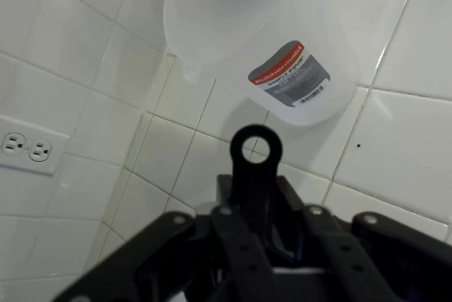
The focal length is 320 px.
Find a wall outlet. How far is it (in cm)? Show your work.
Position in the image: (22, 146)
Edges: (16, 168), (29, 123)
Span in pixels = √((29 − 16)² + (168 − 123)²) = 47 px
Actual span ≈ 7.0 cm
Depth = focal length × actual span ÷ span in pixels = 320 × 7.0 ÷ 47 = 47.7 cm
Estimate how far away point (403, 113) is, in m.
0.339
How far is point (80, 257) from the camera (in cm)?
61.4
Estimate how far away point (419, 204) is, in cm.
31.4
